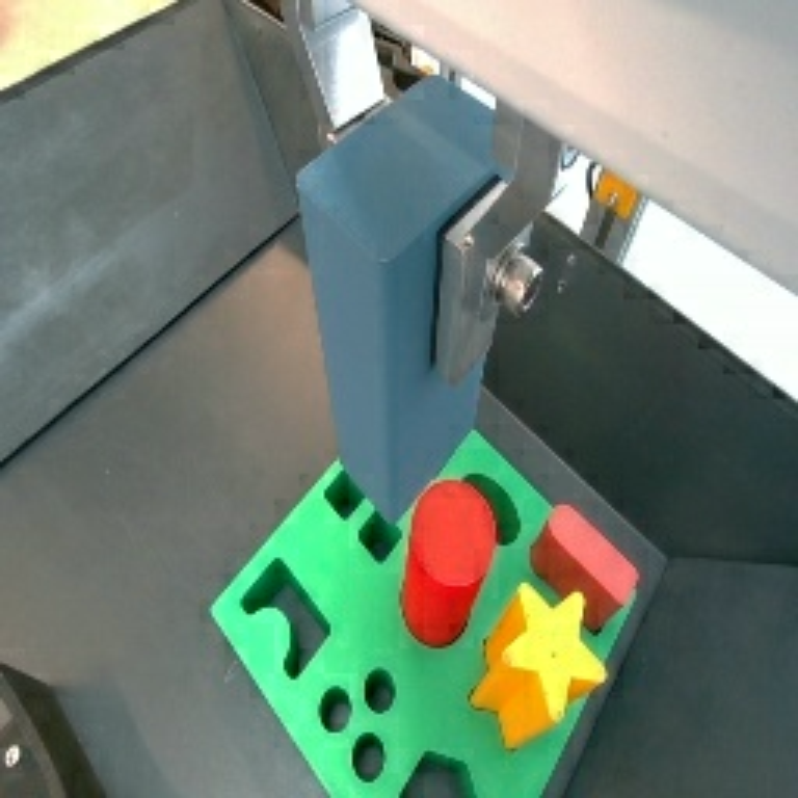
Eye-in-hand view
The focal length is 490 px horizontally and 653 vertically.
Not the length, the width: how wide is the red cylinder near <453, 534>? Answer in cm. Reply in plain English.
Width-wise, the red cylinder near <453, 534> comes in at 4.3 cm.
